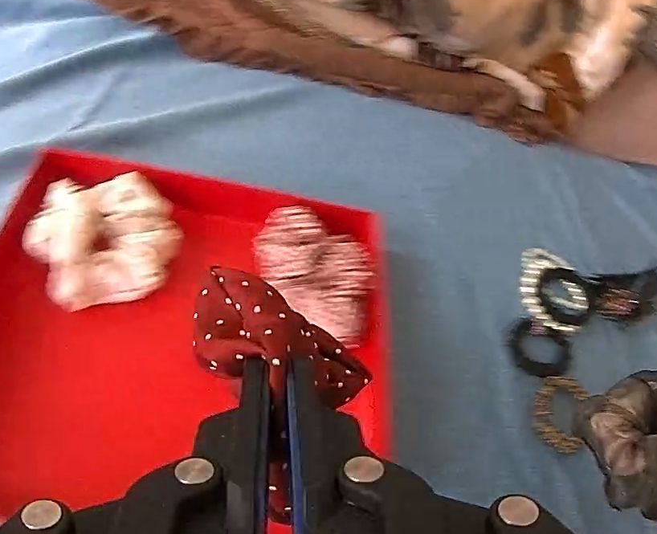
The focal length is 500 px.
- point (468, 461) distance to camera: 282mm.
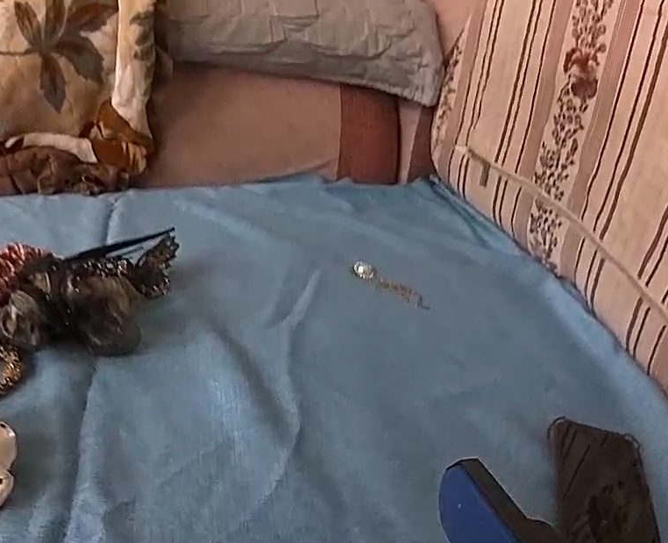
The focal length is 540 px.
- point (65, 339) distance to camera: 356mm.
